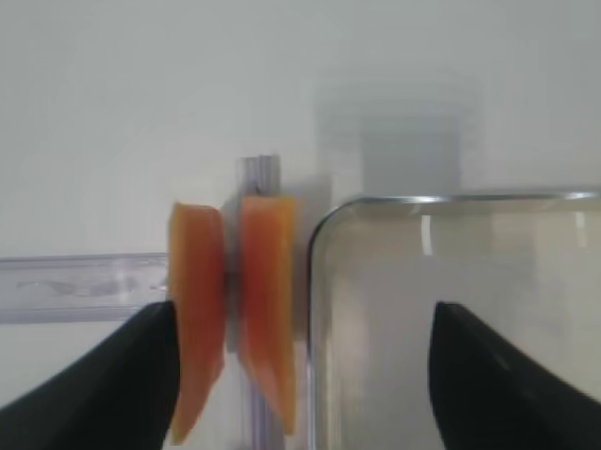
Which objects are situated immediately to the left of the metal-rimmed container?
Two orange pieces.
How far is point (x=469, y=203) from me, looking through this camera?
10.8 in
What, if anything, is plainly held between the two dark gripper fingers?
Nothing is plainly held between the gripper fingers.
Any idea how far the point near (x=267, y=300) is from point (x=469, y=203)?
5.2 in
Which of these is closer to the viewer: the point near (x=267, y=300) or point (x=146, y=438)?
point (x=146, y=438)
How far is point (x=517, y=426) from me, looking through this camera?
3.1 in
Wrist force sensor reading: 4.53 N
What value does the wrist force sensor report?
The wrist force sensor reports 4.53 N.
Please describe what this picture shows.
The picture shows a blurry view of a pale surface with two orange pieces beside a metal-rimmed, tray-like container, with dark, out-of-focus shapes at the lower edges.
